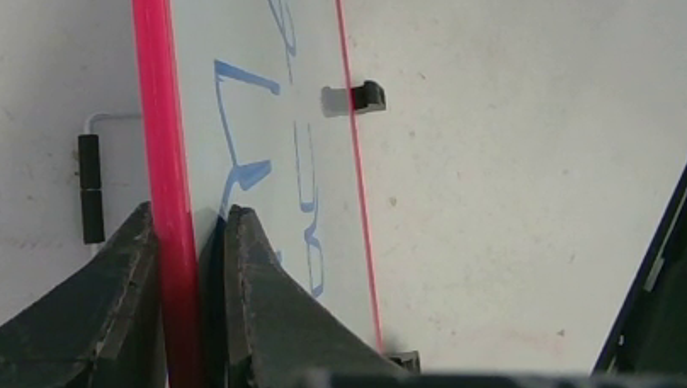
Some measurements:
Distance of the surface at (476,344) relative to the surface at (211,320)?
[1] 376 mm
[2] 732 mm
1
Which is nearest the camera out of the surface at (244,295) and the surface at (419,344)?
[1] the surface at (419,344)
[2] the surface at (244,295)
2
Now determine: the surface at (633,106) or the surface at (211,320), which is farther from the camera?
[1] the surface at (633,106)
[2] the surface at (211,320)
1
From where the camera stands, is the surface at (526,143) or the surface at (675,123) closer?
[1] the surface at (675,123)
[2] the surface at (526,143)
2
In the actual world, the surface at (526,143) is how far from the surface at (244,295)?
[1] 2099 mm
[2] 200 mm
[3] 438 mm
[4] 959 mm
3
